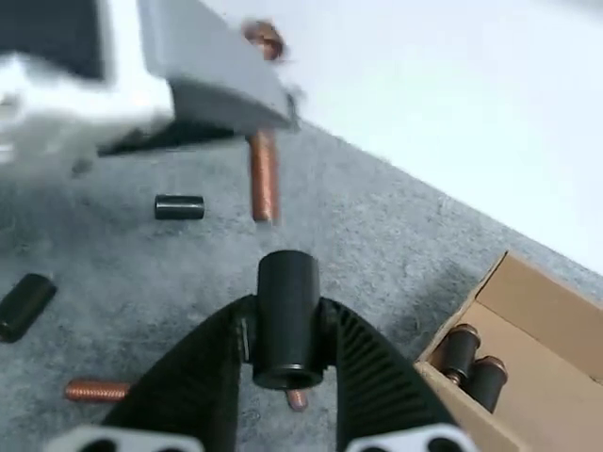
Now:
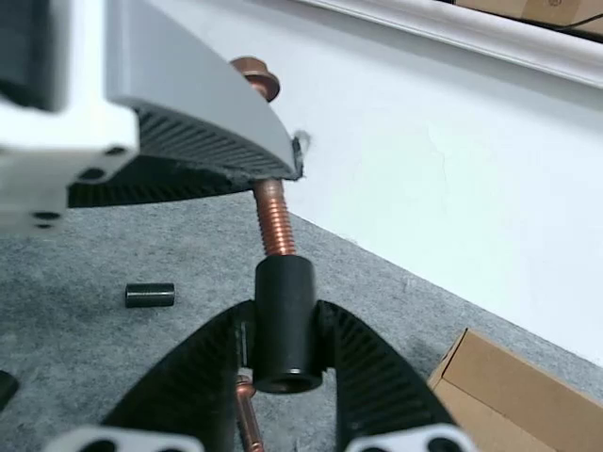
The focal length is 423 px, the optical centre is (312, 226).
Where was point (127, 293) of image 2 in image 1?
[157, 204]
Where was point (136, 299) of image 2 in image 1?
[165, 211]
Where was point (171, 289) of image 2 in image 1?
[201, 202]
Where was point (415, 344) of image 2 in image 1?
[449, 266]
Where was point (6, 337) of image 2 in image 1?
[41, 243]
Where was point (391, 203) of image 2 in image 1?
[432, 119]
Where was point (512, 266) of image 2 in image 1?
[559, 189]
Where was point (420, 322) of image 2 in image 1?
[455, 245]
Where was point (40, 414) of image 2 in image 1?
[77, 318]
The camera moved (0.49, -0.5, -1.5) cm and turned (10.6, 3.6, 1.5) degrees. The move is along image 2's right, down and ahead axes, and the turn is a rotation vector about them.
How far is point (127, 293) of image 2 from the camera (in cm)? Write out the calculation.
Same point in image 1: (157, 204)
Lens distortion: small
With the camera's turn undone = (157, 204) rotated by (-10.6, -3.6, -1.5) degrees = (125, 288)
Shift in y = 288 - 293 = -5 px, too small to triangulate
Estimated depth ~ 30.9 cm
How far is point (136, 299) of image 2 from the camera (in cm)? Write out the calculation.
Same point in image 1: (165, 211)
Lens distortion: small
With the camera's turn undone = (165, 211) rotated by (-10.6, -3.6, -1.5) degrees = (133, 295)
Shift in y = 295 - 299 = -4 px, too small to triangulate
Estimated depth ~ 30.9 cm
